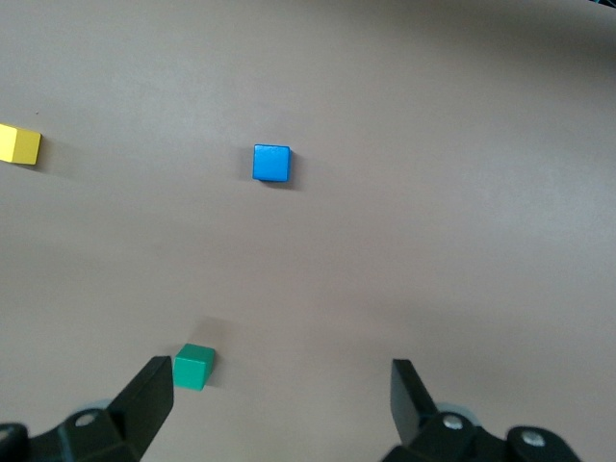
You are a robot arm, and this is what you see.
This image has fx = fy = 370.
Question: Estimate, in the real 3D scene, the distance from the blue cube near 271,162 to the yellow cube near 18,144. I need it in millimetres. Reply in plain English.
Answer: Around 371 mm.

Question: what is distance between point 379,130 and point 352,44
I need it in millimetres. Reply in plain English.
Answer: Approximately 132 mm.

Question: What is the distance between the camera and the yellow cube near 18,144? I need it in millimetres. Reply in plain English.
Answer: Its depth is about 537 mm.

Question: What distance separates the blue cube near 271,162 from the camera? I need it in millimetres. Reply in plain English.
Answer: It's 526 mm away.

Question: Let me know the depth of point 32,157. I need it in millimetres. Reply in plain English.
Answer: It's roughly 566 mm from the lens.

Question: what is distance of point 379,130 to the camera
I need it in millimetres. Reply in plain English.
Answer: 567 mm, roughly.

